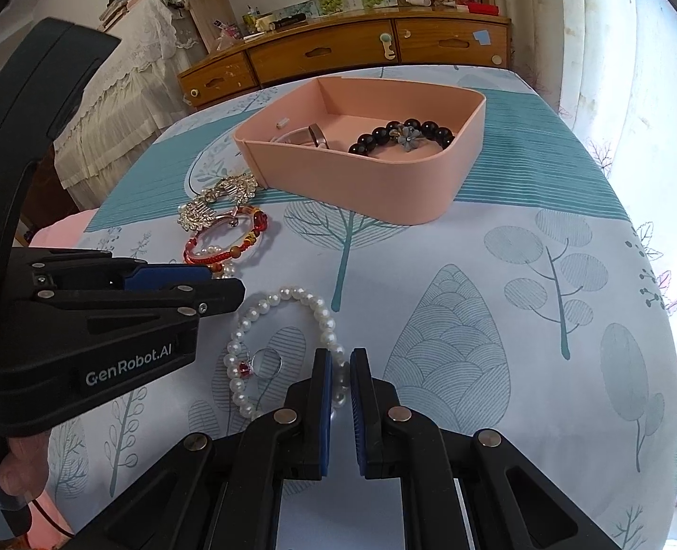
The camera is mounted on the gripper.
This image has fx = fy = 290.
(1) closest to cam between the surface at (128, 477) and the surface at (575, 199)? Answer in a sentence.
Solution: When the surface at (128, 477) and the surface at (575, 199) are compared by distance to the camera, the closer is the surface at (128, 477).
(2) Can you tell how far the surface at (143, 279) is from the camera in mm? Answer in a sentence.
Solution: The z-distance from the camera to the surface at (143, 279) is 124 mm.
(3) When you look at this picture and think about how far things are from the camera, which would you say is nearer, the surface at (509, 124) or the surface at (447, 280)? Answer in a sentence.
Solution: In the depth comparison of the surface at (509, 124) and the surface at (447, 280), the closer one is the surface at (447, 280).
